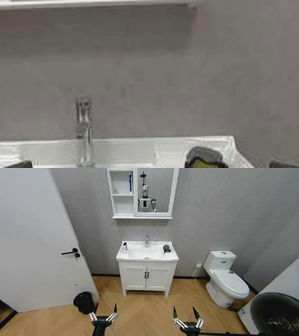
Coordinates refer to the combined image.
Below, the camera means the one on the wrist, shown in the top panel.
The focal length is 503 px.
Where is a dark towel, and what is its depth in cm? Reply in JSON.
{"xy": [207, 162], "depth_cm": 118.5}
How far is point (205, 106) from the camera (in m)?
1.397
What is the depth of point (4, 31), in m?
1.421
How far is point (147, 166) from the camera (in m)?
1.351
